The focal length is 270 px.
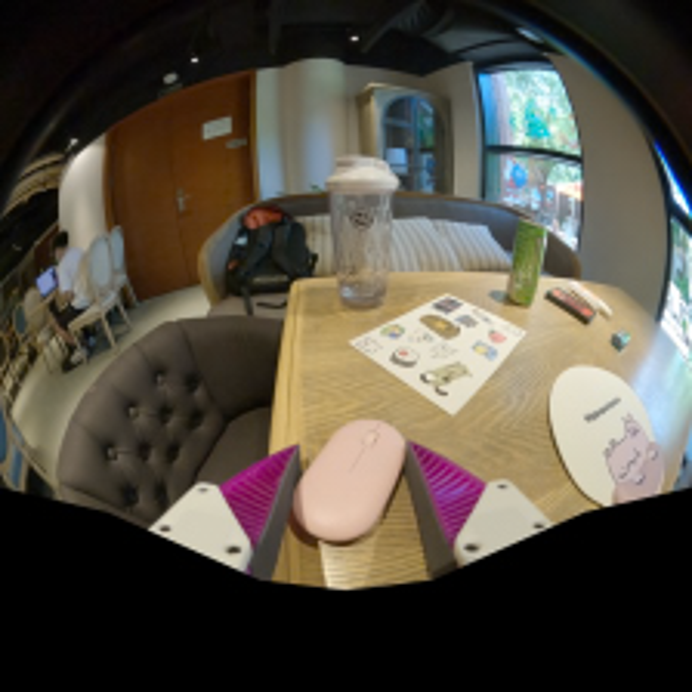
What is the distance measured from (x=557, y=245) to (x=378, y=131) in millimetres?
1768

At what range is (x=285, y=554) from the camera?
136 mm

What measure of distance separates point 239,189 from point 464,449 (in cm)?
293.5

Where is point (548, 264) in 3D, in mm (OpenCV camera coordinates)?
(1120, -451, 1128)

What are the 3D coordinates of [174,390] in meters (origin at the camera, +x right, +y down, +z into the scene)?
(-0.342, 0.090, 0.453)

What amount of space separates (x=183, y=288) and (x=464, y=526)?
328.5 centimetres

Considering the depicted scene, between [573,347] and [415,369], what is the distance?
0.269 meters

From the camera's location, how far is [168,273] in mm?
2505

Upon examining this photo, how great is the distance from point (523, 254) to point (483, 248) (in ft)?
2.964

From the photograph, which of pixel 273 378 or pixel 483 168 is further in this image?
pixel 483 168

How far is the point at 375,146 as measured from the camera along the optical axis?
188.1 centimetres

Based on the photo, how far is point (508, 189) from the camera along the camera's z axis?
5.564 ft

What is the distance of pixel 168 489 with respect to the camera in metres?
0.363

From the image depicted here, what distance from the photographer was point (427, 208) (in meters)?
1.292

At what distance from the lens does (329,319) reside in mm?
374

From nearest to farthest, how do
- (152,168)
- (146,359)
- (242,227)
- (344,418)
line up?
(344,418) → (146,359) → (242,227) → (152,168)

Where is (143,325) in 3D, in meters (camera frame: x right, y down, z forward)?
(-1.927, -0.186, 2.020)

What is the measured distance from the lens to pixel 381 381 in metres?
0.271

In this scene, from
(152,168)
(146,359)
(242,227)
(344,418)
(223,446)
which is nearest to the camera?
(344,418)

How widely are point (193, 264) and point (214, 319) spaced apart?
8.587ft

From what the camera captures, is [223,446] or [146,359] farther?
[223,446]

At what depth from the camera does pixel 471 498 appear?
0.289 feet

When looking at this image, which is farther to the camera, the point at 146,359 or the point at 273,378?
the point at 273,378
